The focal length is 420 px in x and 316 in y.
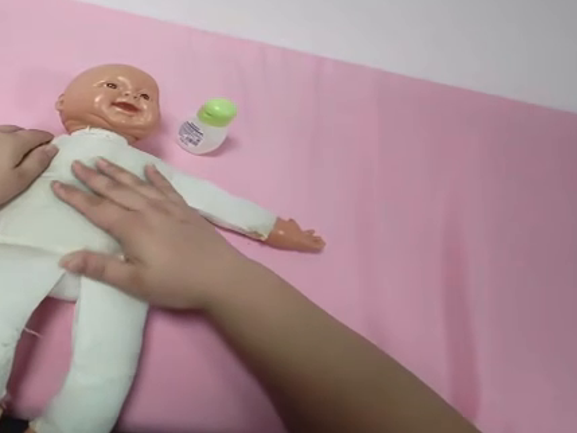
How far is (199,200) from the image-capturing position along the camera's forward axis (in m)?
0.46

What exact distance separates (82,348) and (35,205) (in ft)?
0.47

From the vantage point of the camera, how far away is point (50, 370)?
31.5cm

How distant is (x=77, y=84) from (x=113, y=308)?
11.59 inches

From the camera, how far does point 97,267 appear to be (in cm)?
30.2

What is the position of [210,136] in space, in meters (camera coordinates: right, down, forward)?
(-0.083, -0.121, 0.511)

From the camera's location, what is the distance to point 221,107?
1.581ft

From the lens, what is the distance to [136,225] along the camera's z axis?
1.063 ft

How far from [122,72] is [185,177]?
169 mm

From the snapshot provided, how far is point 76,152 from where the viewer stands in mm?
367

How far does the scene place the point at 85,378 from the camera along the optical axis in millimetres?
291

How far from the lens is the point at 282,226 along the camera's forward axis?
51.5 centimetres

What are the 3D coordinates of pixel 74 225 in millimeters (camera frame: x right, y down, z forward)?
(-166, 18, 329)

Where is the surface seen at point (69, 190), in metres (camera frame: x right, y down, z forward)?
(-0.174, -0.020, 0.327)

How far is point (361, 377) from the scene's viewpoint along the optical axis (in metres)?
0.37
